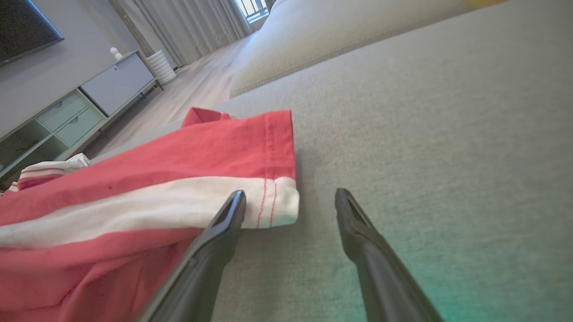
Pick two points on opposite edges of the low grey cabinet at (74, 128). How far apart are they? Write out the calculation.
Physical span ≈ 38.7 cm
Edge pixels: (56, 101), (85, 145)
Span in pixels = √((85 - 56)² + (145 - 101)²) = 53 px
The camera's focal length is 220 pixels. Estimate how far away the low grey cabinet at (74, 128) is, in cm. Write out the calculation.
Depth = focal length × physical span / span in pixels = 220 × 38.7 / 53 = 160.6 cm
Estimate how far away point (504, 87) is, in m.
0.139
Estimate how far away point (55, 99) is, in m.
1.612
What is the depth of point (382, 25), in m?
0.423
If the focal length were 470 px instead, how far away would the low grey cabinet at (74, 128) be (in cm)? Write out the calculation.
Depth = focal length × physical span / span in pixels = 470 × 38.7 / 53 = 343.2 cm
